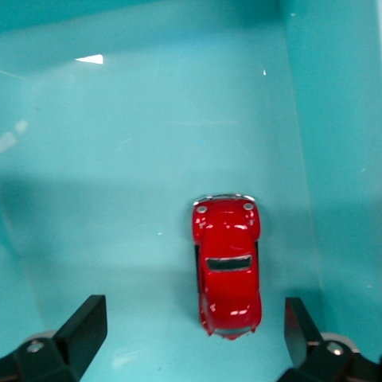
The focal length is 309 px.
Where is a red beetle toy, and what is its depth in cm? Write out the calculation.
Position in the image: (226, 267)
Opposite edges: (197, 267), (258, 266)
Size in pixels = sqrt((258 - 197)**2 + (267 - 266)**2) = 61 px
Physical size ~ 3.8 cm
Depth = focal length * physical size / size in pixels = 309 * 3.8 / 61 = 19.2 cm
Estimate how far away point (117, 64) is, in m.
0.200
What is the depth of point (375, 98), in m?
0.138
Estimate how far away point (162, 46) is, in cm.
19.9
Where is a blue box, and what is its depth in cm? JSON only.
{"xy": [344, 159], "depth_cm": 17.2}
